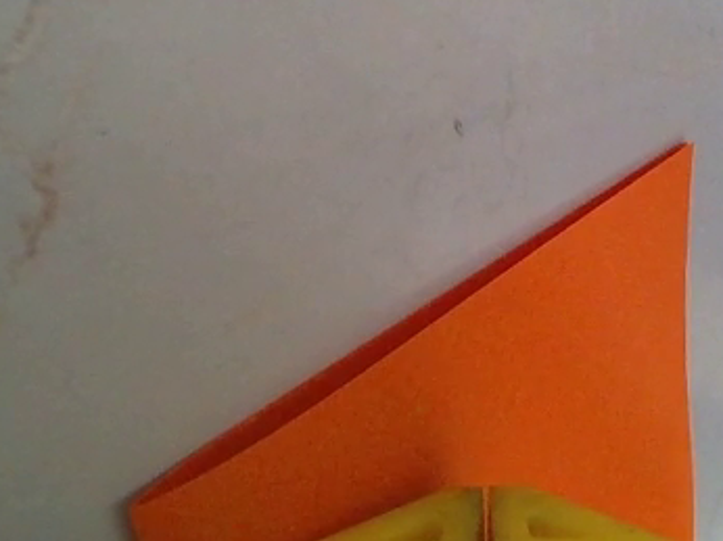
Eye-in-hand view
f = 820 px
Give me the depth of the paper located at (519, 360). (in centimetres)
Estimated at 10.4 centimetres.
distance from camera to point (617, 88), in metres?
Roughly 0.108 metres.
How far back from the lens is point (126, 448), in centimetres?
6.8 centimetres or so.
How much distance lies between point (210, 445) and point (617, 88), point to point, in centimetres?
7.1 centimetres
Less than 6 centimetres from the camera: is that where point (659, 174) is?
No
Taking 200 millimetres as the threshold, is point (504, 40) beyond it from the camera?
No
